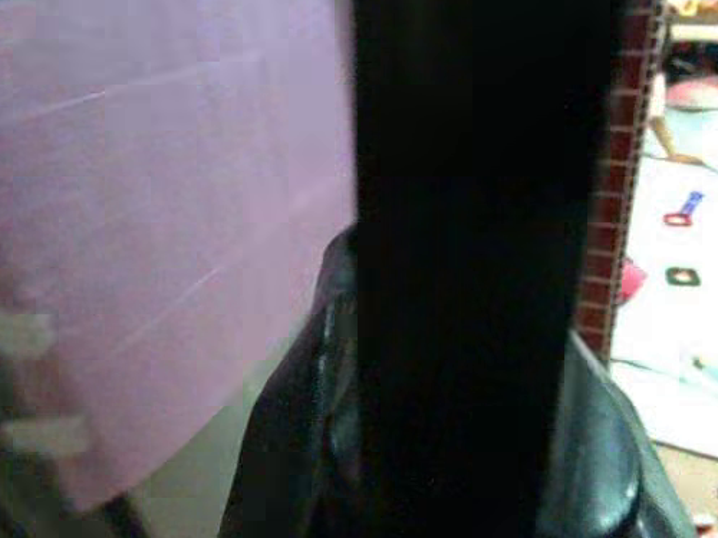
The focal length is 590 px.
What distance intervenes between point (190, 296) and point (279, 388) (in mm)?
434

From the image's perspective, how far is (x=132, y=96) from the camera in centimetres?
41.2

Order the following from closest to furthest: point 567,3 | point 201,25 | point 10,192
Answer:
point 567,3 < point 10,192 < point 201,25

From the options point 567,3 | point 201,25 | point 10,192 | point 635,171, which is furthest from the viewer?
point 635,171

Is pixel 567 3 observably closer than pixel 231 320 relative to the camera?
Yes

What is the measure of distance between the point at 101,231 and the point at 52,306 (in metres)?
0.057

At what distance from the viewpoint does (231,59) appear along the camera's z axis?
1.621 ft

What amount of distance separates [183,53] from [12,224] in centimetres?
18.1

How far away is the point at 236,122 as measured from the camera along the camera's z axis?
0.506 meters

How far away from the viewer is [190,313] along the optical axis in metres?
0.486

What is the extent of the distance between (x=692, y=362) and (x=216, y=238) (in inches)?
37.73

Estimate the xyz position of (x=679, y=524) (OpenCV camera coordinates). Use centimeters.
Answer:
(3.4, 2.7, 6.1)

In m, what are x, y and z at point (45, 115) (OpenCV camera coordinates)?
(-0.190, -0.094, 0.359)

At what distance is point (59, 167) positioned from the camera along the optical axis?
0.371 metres

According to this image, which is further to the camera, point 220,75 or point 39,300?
point 220,75

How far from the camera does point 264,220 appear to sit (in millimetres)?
558

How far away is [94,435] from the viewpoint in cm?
42.6

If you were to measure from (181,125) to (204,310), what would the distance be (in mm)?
153

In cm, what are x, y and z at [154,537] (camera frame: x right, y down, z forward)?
(-16.9, 22.3, 50.3)

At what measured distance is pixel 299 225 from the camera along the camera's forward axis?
2.001ft

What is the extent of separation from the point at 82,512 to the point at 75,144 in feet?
0.874

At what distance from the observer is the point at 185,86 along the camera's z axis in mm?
453

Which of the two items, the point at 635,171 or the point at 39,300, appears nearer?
the point at 39,300
